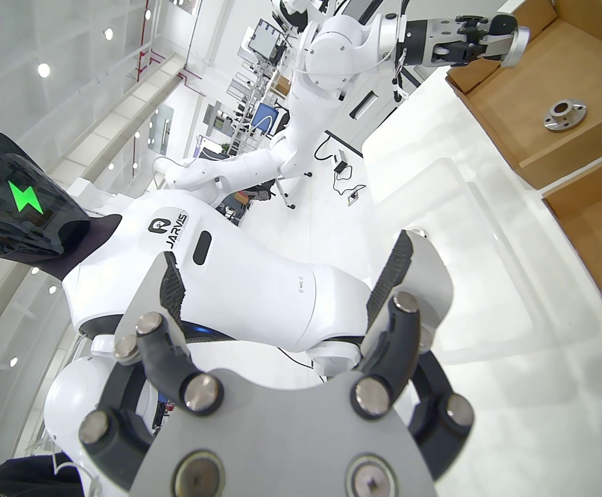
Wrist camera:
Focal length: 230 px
Find the distance between the spot at [213, 62] and the spot at [443, 342]. I need it in meters.
Answer:
6.52 m.
Find the distance between the spot at [490, 112] and the spot at [498, 318]. I need it in meters.
Answer:
0.39 m.
Find the distance between the spot at [71, 118] and the spot at [51, 145]. I need it in meters.
Answer:
0.62 m.
What distance is the spot at [443, 342] from the camera at in meters?
Answer:
0.35 m.
The spot at [71, 118] closer than 2 m to the lens? (Y/N)
Answer:
N.
